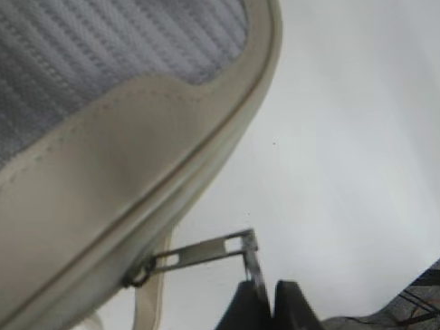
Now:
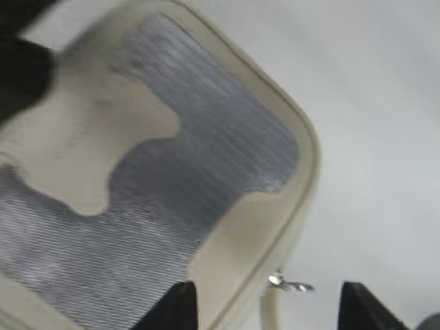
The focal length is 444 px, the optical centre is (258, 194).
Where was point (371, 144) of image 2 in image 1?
[318, 111]
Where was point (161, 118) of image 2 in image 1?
out of view
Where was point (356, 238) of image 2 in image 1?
[275, 220]
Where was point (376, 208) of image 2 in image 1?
[305, 189]
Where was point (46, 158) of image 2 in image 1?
out of view
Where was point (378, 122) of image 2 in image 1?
[332, 87]
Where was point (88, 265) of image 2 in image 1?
out of view
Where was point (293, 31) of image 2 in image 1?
out of view
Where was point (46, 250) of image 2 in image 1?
out of view
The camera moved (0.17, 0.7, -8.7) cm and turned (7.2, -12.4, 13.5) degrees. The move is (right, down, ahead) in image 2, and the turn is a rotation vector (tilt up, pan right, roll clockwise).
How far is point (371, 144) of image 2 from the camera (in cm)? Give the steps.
Match in image 1: (318, 111)
Lens distortion: small
Without the rotation = (318, 111) rotated by (-7.2, 12.4, -13.5) degrees = (402, 141)
Disparity in x = 402 - 371 = 31 px
Pixels from centre = 402 - 258 = 144 px
Depth = (focal length × move right - pixels from centre × move ahead) / disparity = (444 × 0.17 - 144 × (-8.7)) / 31 = (75.48 - (-1252.8)) / 31 = 1328.28 / 31 = 42.8 cm
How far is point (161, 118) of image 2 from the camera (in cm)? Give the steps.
Match in image 1: out of view, so can't triangulate
Depth by eye ≈ 22.0 cm
